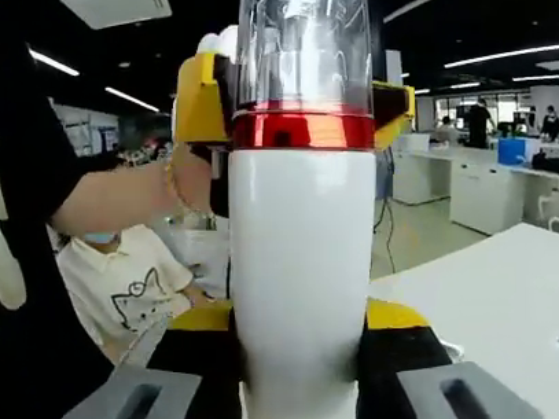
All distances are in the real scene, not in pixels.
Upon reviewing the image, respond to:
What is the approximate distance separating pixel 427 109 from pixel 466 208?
3322 mm

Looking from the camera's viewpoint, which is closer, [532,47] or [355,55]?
[355,55]

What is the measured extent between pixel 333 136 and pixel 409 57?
5959 mm

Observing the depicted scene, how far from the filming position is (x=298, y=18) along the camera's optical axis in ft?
0.197

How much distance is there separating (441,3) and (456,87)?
8.621 ft

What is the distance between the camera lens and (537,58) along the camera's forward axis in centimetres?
324.2

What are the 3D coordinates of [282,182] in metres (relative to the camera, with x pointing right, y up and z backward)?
(0.001, 0.006, -0.066)

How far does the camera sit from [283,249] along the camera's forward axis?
7.0 centimetres

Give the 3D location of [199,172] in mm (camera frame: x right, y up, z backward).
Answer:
(-60, 27, -210)

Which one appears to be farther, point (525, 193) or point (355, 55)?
point (525, 193)

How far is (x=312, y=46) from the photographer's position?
6.2 centimetres

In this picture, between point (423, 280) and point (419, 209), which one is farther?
point (419, 209)

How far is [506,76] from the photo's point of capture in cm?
412.6

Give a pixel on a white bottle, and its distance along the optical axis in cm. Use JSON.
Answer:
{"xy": [302, 285], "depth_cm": 7.1}

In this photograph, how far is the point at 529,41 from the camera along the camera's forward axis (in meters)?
2.799

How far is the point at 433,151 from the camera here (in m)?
3.315

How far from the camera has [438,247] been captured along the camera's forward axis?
7.800 feet

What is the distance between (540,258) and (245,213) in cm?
98.9
